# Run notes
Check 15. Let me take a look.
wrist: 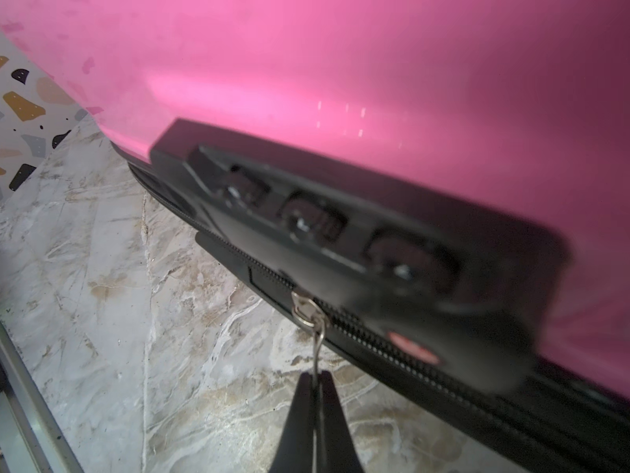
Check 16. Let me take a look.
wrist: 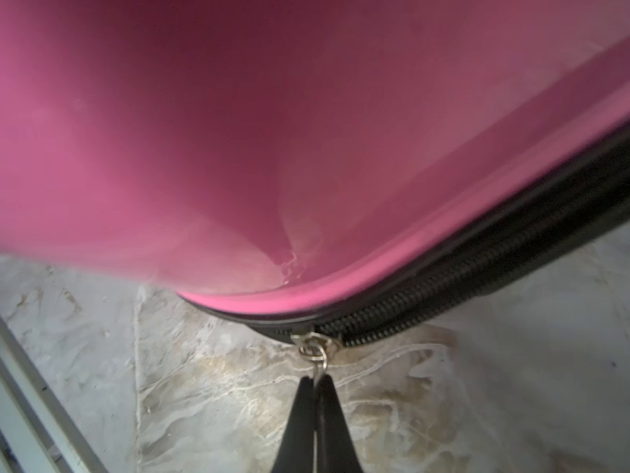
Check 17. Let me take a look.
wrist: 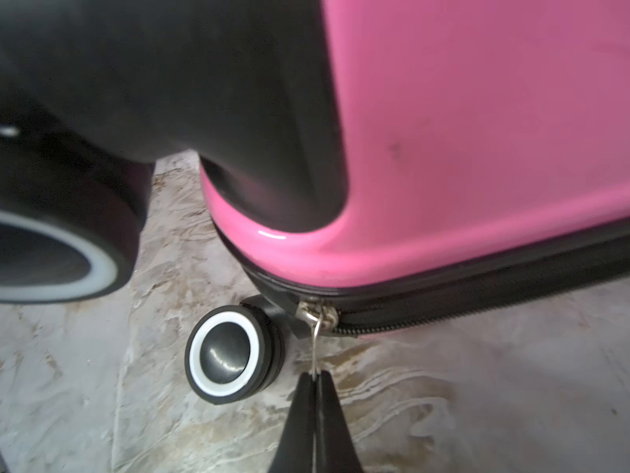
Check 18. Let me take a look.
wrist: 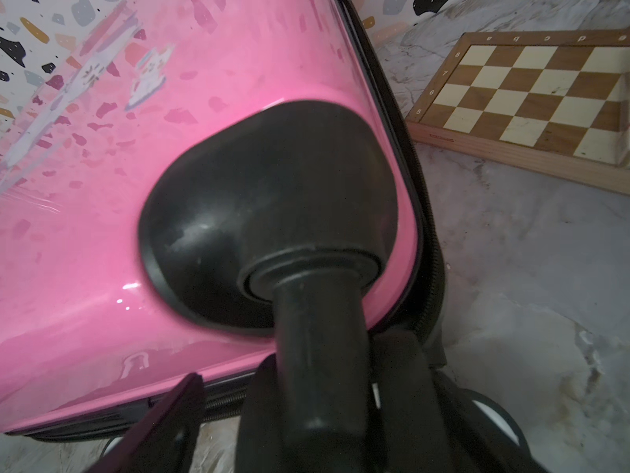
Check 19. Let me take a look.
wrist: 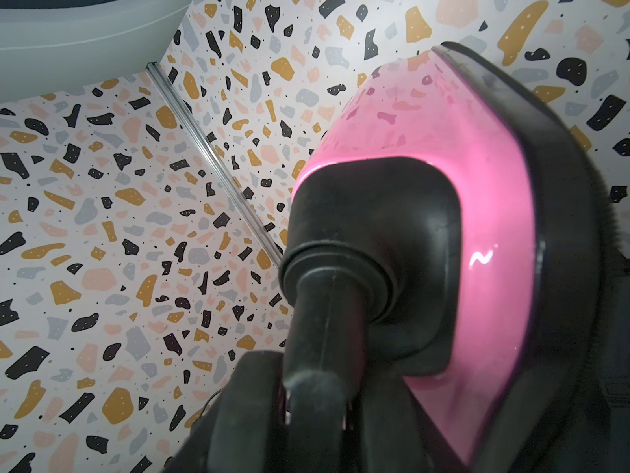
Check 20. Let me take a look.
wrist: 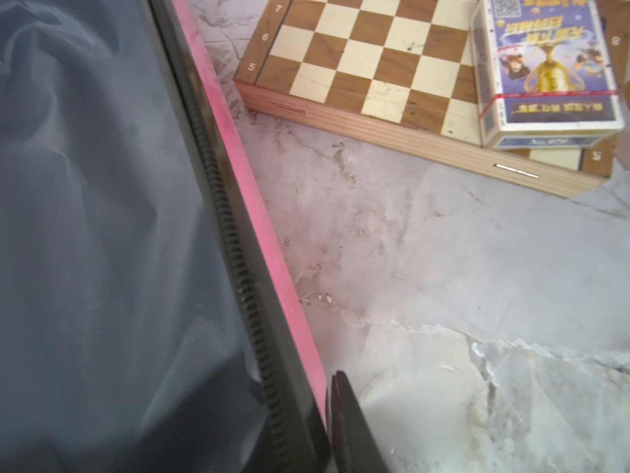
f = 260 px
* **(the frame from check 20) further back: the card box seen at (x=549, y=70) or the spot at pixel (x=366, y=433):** card box seen at (x=549, y=70)
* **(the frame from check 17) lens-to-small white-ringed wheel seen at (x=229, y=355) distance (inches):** 7
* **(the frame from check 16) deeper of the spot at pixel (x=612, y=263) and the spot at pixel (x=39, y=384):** spot at pixel (x=39, y=384)
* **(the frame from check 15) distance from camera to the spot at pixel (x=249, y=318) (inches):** 9
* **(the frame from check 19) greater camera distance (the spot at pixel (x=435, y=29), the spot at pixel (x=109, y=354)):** spot at pixel (x=109, y=354)
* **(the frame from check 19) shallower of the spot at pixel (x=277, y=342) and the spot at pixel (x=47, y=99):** spot at pixel (x=47, y=99)
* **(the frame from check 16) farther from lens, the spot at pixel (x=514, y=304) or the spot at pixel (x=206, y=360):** spot at pixel (x=206, y=360)
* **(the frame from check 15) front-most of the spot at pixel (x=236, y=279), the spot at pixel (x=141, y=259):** spot at pixel (x=236, y=279)
